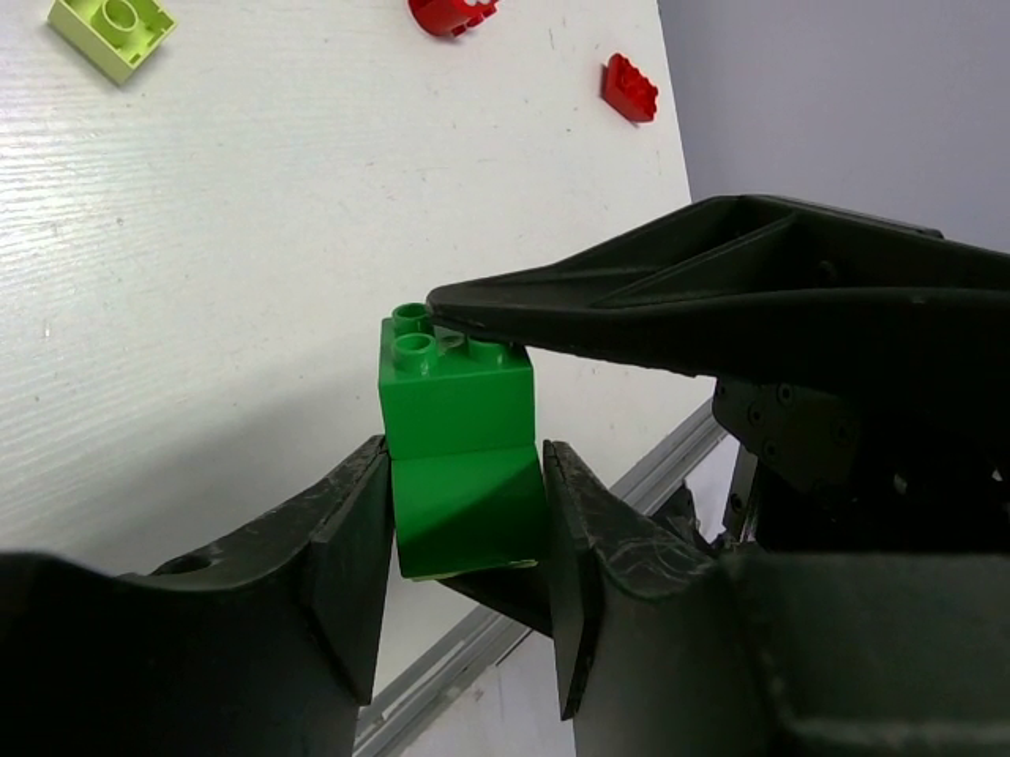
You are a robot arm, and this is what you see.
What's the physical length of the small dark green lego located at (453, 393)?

2.0 in, roughly.

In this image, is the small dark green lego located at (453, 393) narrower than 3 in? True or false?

true

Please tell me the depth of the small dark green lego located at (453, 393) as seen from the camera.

Roughly 5.0 in.

